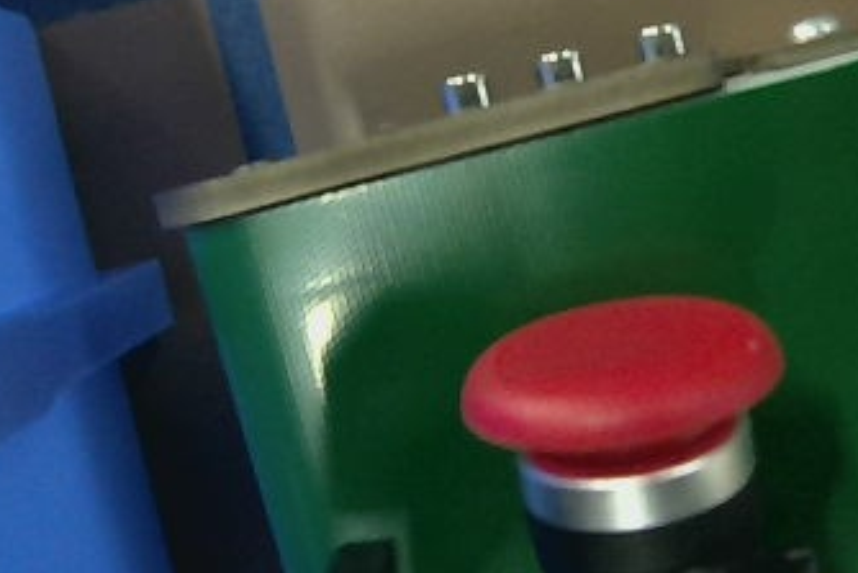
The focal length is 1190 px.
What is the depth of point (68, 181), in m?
0.230
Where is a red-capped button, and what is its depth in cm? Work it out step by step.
Location: (625, 381)
Endpoints: (464, 413), (784, 360)
Apparent span = sqrt((784 - 464)**2 + (413 - 360)**2) = 324 px
Actual span ~ 4.2 cm
Distance from the camera = focal length * actual span / apparent span = 1190 * 4.2 / 324 = 15.4 cm
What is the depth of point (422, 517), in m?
0.178
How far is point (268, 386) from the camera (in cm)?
17.8
